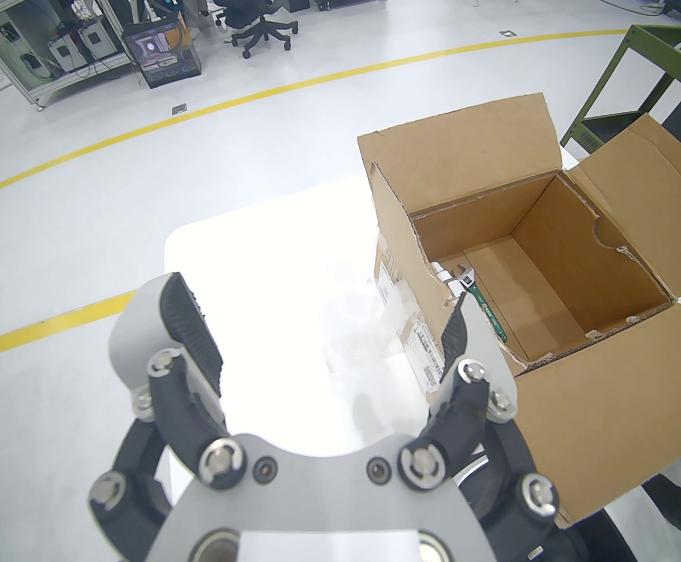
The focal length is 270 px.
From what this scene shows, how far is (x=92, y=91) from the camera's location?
85.83 inches

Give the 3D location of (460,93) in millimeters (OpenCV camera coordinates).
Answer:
(841, -1310, 1857)

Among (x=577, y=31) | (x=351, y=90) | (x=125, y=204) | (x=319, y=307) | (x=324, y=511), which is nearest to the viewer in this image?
(x=324, y=511)

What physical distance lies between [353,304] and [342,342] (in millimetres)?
75

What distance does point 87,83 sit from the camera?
2.28m

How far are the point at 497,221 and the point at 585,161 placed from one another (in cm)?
14.5

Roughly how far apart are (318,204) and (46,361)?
147.2cm

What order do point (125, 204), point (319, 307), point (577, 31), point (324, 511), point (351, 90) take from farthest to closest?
point (577, 31)
point (351, 90)
point (125, 204)
point (319, 307)
point (324, 511)

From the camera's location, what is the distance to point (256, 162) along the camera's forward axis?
1592mm

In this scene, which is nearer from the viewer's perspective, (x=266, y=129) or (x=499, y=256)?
(x=499, y=256)

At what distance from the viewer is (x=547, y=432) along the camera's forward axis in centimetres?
23.6

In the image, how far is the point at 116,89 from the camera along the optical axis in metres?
2.15

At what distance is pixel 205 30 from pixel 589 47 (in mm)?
3737

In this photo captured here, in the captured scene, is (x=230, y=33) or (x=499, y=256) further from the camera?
(x=230, y=33)

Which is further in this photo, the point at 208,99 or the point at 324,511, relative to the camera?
the point at 208,99

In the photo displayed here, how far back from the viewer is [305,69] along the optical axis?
2091 millimetres

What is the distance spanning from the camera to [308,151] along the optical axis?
5.318 ft

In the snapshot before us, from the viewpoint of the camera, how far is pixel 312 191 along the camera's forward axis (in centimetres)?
63.9

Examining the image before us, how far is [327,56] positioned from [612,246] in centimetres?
262.3

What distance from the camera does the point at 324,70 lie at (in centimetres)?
207.8

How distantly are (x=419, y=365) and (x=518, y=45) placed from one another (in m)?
3.13

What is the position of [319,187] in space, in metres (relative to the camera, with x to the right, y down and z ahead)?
(-0.051, -0.225, 0.643)

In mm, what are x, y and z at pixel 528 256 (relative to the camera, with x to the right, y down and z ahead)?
(361, -47, 524)
